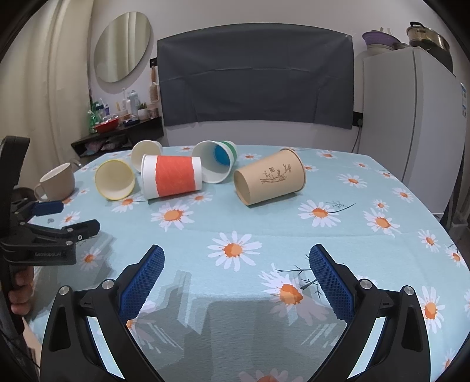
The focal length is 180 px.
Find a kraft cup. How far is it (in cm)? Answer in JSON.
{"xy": [278, 174], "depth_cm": 23.1}
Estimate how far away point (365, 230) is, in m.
0.191
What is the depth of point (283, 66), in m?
0.760
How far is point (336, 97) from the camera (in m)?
0.789
